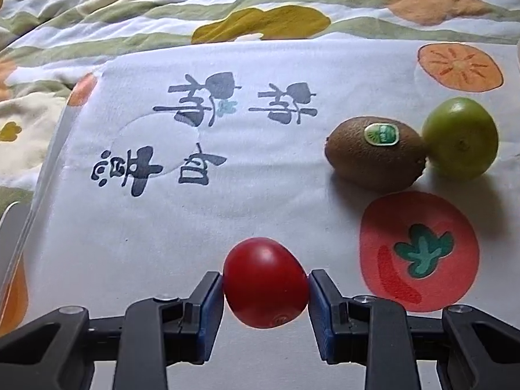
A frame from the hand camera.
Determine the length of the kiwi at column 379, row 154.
It comes to about 6 cm.
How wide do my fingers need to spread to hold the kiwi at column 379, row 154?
Approximately 5 cm.
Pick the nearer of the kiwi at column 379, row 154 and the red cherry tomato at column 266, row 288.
The red cherry tomato, it seems.
